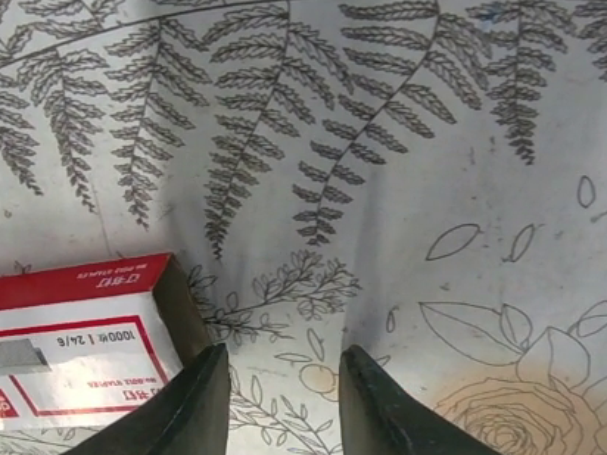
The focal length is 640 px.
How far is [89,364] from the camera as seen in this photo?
0.144m

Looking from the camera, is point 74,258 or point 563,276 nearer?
point 563,276

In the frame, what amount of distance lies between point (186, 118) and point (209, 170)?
1.2cm

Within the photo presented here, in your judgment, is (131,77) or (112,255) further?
(112,255)

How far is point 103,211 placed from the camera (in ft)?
0.467

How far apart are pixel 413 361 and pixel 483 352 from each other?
0.053 ft

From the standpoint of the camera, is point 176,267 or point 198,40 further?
point 176,267

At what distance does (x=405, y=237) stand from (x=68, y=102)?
0.074 meters

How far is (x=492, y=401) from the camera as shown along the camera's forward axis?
149 millimetres

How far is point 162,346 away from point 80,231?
0.034 meters

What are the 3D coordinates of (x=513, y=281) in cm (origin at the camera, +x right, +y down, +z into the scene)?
(4.3, 1.1, 13.2)

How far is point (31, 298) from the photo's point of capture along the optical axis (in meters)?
0.144

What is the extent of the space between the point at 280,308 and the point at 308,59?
0.057 metres

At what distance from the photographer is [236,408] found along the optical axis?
16.6 cm

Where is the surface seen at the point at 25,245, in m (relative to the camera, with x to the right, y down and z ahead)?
(-0.067, 0.004, 0.151)

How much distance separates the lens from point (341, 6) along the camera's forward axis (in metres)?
0.112

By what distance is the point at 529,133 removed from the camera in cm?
11.7

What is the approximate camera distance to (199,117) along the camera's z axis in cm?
12.7

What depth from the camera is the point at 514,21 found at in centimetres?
10.8

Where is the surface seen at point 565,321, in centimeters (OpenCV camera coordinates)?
(5.5, 2.0, 13.4)

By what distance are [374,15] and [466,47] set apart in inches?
0.65
